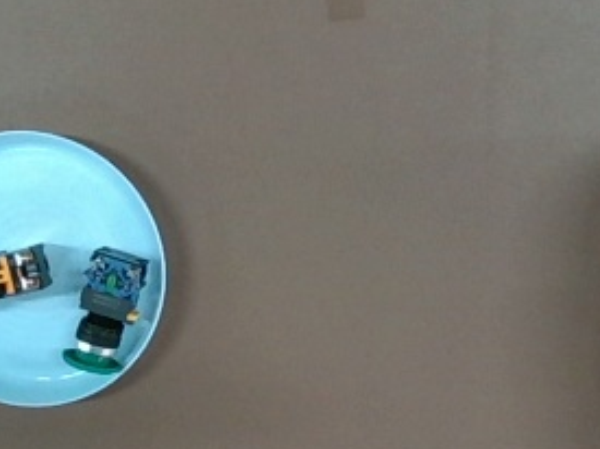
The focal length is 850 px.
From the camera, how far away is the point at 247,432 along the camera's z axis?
58.2 centimetres

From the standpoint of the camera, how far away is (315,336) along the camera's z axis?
57.2 cm

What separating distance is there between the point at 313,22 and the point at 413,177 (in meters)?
0.120

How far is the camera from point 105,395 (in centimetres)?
58.4

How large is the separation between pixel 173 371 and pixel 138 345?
34mm

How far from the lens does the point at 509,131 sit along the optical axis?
0.551m

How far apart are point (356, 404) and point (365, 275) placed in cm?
8.9

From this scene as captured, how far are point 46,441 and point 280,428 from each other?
165 millimetres

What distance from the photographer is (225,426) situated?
582 mm

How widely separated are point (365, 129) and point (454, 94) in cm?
6.2

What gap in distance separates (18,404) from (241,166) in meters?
0.220

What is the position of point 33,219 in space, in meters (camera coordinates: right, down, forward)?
(-0.179, -0.003, 0.570)

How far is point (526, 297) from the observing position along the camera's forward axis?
0.562 m

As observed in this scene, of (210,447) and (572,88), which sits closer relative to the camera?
(572,88)

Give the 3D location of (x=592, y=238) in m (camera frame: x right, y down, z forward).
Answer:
(0.193, 0.010, 0.555)

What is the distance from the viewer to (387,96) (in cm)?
55.3

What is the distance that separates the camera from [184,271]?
22.51 inches

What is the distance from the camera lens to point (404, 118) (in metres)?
0.553

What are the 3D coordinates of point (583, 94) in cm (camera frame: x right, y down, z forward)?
(18.3, -8.4, 54.6)
